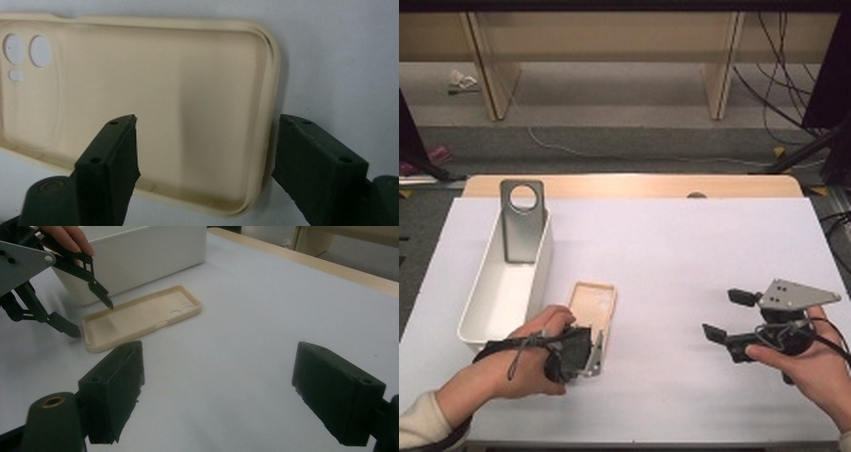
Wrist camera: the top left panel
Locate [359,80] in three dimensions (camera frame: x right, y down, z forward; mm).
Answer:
(58, -12, 102)

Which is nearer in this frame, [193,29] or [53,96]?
[193,29]

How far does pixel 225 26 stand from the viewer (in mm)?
108

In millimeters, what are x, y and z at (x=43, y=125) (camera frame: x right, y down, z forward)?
(-94, 8, 158)

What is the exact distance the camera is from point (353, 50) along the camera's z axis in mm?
101

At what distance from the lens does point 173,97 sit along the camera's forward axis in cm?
12.6

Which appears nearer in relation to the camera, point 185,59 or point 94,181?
point 94,181

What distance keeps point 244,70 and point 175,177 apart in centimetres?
6.1

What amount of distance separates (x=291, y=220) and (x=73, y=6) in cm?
14.7

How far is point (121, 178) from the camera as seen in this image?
0.072 meters

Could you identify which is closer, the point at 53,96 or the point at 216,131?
the point at 216,131

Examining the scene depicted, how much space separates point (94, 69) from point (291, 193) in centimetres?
10.9

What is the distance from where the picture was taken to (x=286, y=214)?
0.120 m

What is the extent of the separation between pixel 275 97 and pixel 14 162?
0.171 meters

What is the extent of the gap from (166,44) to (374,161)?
9.6cm

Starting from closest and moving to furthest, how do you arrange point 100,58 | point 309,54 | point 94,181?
1. point 94,181
2. point 309,54
3. point 100,58

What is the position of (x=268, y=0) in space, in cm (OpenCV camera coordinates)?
(2.7, -4.3, 10.7)

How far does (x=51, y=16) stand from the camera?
0.448 ft

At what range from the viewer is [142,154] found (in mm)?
137

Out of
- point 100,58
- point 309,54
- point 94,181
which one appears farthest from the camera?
point 100,58

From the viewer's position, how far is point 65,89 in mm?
147

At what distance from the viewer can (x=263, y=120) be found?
11.2 cm

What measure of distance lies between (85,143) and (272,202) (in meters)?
0.102
